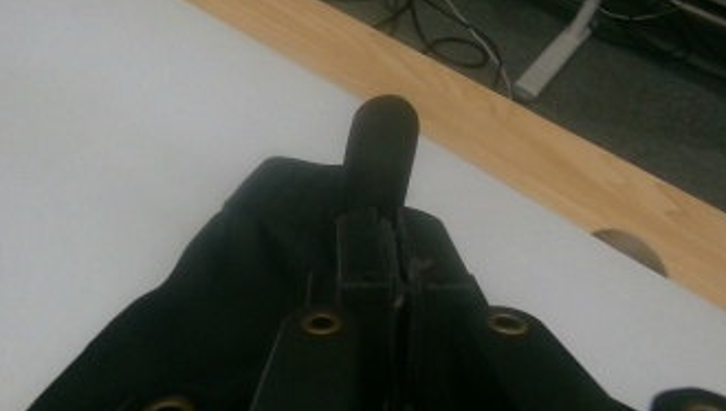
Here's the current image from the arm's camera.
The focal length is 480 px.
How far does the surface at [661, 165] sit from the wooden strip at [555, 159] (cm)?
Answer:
111.5 cm
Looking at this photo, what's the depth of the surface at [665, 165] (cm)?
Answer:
125.5 cm
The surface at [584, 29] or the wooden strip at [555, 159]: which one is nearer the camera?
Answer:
the wooden strip at [555, 159]
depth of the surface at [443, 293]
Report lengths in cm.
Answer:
7.8 cm
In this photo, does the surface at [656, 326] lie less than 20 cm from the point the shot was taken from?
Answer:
no
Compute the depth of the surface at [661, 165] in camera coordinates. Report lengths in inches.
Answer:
49.3 in
